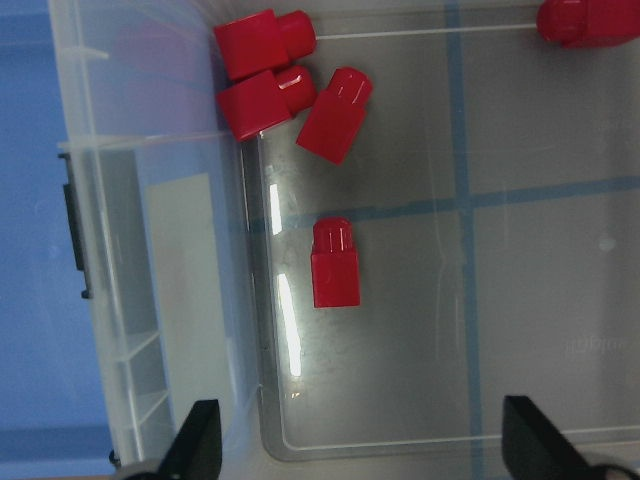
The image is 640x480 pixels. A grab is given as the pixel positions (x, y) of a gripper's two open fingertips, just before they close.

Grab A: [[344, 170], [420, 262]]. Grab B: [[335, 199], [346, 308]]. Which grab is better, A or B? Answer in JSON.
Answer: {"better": "B", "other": "misses"}

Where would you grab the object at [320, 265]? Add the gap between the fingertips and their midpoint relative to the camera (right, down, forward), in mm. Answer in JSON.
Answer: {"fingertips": [[295, 257], [370, 254]], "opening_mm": 52, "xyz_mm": [7, 10, 327]}

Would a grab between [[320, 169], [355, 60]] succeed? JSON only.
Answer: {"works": true}

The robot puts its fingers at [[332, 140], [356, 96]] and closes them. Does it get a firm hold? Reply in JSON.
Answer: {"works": false, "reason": "too_narrow"}

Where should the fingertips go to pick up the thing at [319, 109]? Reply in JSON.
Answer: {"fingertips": [[319, 181], [355, 47]]}

